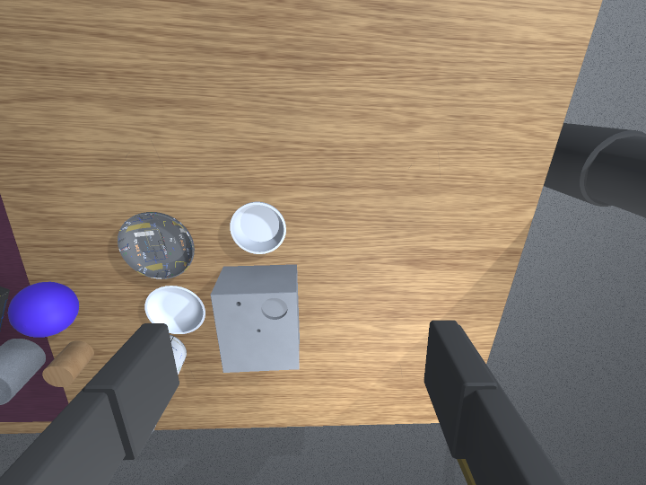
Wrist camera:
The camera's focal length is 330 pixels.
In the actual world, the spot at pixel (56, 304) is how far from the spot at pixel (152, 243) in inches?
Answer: 5.0
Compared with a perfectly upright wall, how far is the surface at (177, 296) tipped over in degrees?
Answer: 90
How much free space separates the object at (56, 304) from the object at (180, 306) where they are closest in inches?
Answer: 3.0
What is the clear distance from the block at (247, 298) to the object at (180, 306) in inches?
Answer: 1.1
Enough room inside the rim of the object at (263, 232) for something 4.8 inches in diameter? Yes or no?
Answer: no
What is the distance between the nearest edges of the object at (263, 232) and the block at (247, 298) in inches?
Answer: 1.0
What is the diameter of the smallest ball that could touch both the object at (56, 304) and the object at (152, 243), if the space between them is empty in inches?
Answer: 3.3
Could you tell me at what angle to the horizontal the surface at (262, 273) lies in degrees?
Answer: 90
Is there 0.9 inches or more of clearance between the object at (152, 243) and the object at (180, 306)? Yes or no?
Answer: no
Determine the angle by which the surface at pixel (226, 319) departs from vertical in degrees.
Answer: 90
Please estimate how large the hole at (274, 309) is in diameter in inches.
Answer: 1.2
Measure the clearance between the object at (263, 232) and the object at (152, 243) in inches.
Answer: 1.8
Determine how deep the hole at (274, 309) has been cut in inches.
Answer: 0.2
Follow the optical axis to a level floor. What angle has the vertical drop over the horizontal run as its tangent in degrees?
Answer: 66
